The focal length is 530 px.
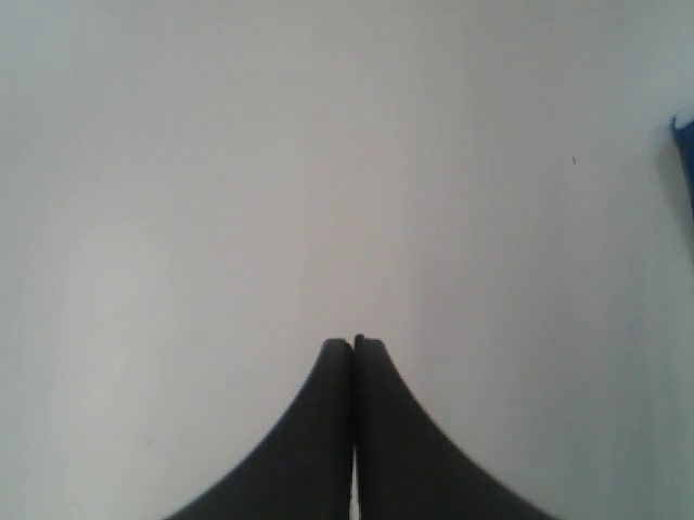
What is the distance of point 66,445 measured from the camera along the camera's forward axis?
26.5 cm

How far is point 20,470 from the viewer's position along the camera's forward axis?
259 millimetres

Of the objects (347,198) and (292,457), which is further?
(347,198)

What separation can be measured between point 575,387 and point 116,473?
9.69 inches

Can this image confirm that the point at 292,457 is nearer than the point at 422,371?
Yes

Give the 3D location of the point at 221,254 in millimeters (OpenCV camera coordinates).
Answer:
(-67, 10, 291)

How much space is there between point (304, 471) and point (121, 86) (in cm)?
28.5

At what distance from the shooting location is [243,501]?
0.203ft

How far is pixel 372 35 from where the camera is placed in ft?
1.068

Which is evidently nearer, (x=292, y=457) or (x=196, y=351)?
(x=292, y=457)

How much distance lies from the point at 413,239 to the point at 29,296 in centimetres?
20.4

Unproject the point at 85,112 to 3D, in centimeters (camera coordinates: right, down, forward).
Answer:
(-14.3, -6.8, 29.6)

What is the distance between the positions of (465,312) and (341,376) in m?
0.217

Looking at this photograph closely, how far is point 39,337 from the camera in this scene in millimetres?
272

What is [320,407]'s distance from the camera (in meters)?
0.086

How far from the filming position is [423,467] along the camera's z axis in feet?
0.230

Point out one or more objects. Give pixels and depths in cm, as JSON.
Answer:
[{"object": "blue towel", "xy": [685, 142], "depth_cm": 33.3}]

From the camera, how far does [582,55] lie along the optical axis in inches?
13.42
